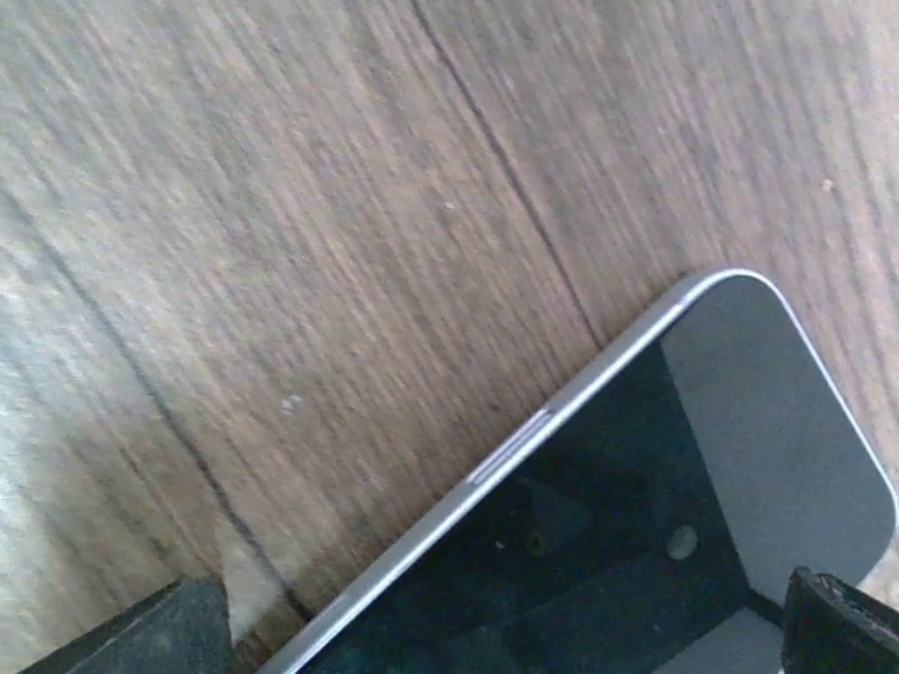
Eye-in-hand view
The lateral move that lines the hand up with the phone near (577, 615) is 0.012 m right.
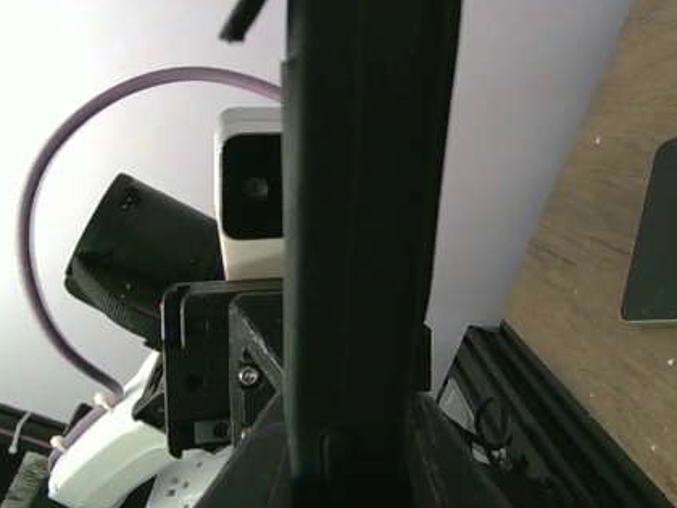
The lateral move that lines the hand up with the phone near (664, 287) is 0.212 m right.
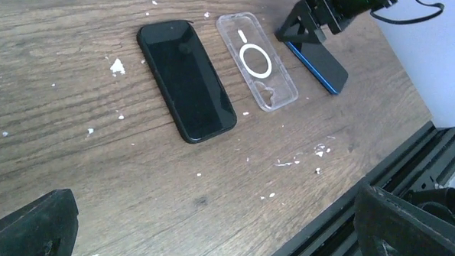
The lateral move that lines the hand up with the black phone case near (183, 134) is 0.033 m left.
